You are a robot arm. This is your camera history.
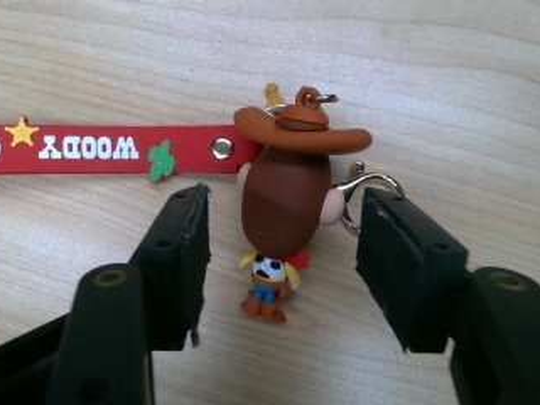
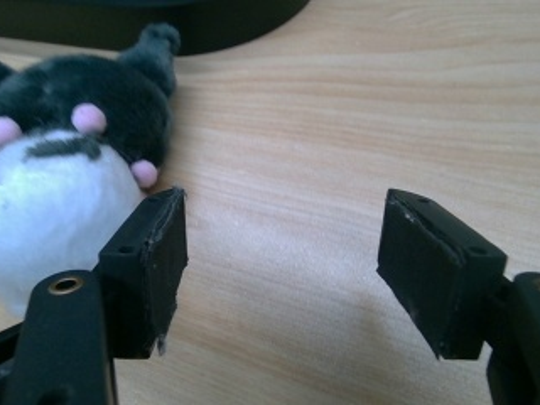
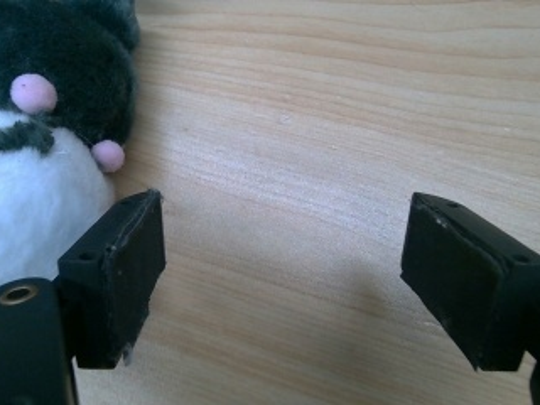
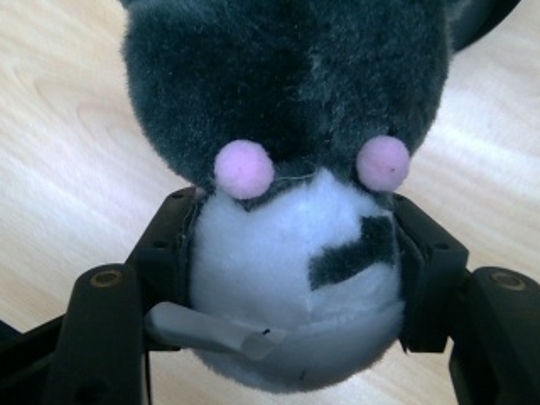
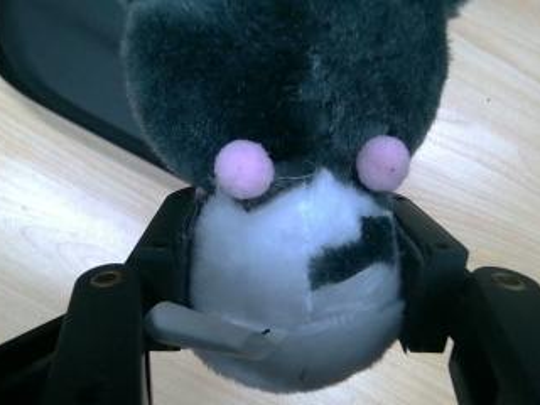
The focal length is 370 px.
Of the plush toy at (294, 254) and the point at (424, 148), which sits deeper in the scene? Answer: The point at (424, 148).
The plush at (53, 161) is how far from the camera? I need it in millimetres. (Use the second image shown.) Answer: 102 millimetres.
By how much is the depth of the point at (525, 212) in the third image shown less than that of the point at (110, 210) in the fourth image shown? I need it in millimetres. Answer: 91 millimetres.
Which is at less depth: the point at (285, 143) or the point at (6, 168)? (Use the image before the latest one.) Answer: The point at (285, 143).
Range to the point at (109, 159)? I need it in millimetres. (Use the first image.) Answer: 126 millimetres.
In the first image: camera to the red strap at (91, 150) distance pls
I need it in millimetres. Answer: 124 millimetres.
